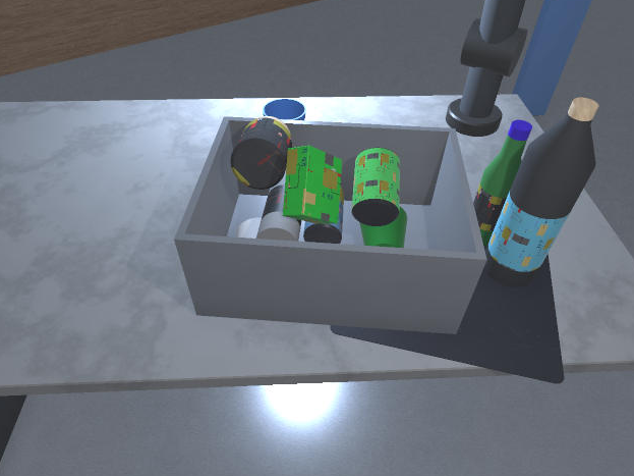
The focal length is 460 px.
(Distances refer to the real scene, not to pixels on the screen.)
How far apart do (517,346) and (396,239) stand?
0.786 ft

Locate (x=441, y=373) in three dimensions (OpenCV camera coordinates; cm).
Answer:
(18.0, 19.6, 67.2)

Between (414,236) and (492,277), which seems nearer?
(492,277)

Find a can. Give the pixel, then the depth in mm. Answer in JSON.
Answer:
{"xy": [377, 187], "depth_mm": 704}

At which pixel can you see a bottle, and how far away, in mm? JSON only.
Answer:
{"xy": [542, 197], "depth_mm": 635}

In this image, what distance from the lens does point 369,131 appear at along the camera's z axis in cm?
79.4

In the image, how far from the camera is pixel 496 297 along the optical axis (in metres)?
0.75

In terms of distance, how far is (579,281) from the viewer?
0.78m

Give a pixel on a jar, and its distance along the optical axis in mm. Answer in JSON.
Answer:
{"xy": [262, 153], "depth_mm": 692}

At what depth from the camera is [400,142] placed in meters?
0.80

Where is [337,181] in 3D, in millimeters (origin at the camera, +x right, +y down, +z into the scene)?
(30, -83, 686)

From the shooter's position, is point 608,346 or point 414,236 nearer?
point 608,346

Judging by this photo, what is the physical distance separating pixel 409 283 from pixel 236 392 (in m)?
0.89

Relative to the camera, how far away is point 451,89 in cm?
262.4

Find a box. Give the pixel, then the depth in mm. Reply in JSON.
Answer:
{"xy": [311, 186], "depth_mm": 636}

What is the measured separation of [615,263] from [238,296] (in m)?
0.65

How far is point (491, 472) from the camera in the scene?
1205mm

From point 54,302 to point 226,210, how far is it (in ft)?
1.02

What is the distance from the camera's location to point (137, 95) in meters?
2.53

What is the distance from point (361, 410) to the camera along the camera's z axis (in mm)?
1315

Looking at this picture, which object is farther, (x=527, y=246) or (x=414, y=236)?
(x=414, y=236)
